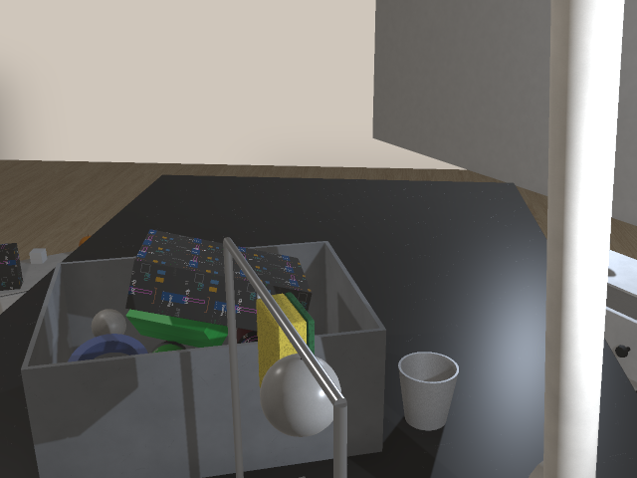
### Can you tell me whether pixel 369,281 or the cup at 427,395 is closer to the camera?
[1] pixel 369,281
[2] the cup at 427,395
[2] the cup at 427,395

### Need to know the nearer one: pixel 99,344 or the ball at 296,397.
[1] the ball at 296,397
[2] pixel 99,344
[1] the ball at 296,397

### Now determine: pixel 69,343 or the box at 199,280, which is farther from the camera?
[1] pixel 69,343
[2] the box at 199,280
[1] pixel 69,343

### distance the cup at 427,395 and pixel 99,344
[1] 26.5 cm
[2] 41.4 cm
[2] 41.4 cm

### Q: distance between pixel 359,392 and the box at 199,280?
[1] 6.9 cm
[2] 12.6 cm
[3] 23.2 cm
[3] 23.2 cm

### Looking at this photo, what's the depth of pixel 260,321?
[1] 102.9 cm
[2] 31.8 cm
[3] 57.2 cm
[3] 57.2 cm

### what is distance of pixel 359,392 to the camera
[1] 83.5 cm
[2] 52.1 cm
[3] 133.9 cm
[1] 83.5 cm

